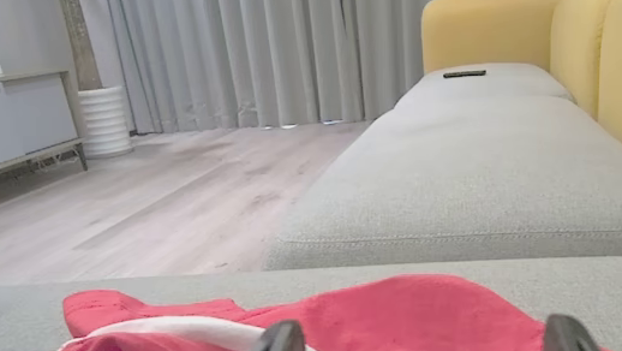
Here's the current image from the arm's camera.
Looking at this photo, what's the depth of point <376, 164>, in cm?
94.9 centimeters
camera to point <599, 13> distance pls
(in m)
1.615 meters
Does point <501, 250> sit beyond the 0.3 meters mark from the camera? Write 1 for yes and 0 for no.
1
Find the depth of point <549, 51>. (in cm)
280.1 centimeters
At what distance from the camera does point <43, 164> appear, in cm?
365.2 centimeters
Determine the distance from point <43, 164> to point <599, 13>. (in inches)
120.8 inches
